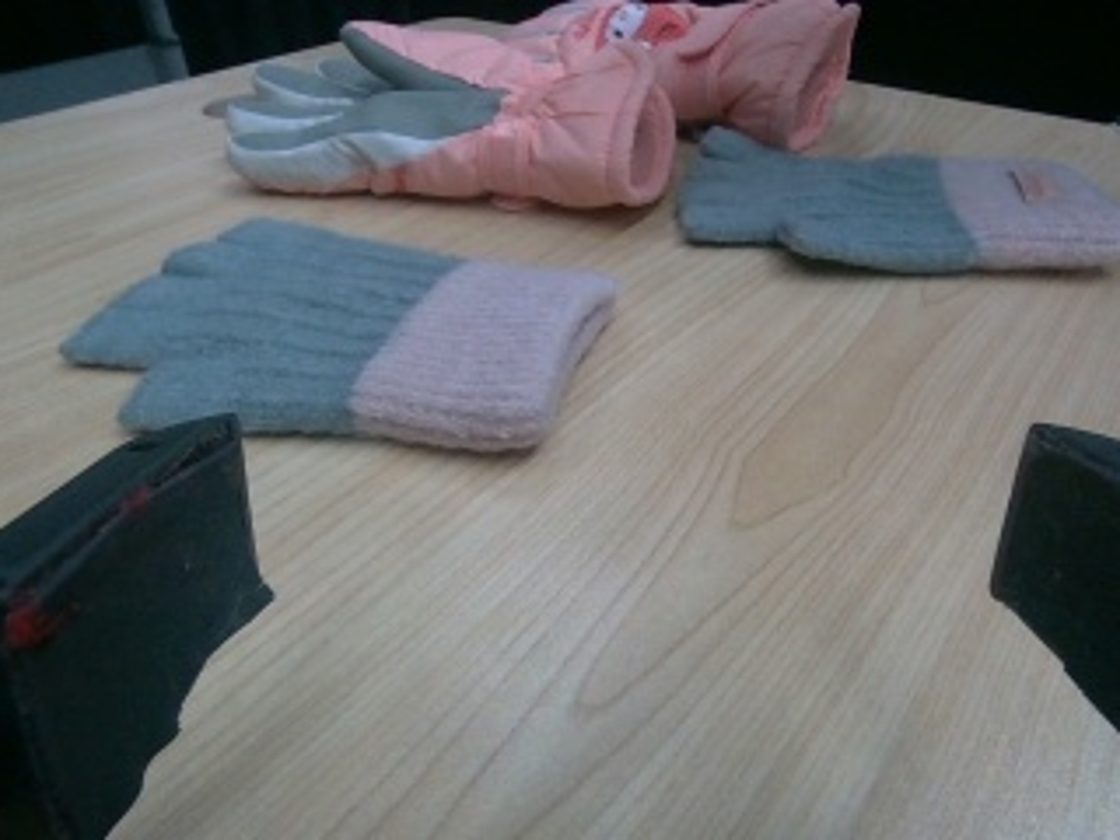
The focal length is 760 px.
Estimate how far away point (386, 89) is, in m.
0.35
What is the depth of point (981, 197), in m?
0.28
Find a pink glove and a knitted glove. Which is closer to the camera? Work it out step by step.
Pink glove: at (750, 57), depth ~ 33.4 cm
Knitted glove: at (313, 330), depth ~ 22.5 cm
Depths: 22.5 < 33.4
Closer to the camera: knitted glove
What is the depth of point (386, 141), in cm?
30.6
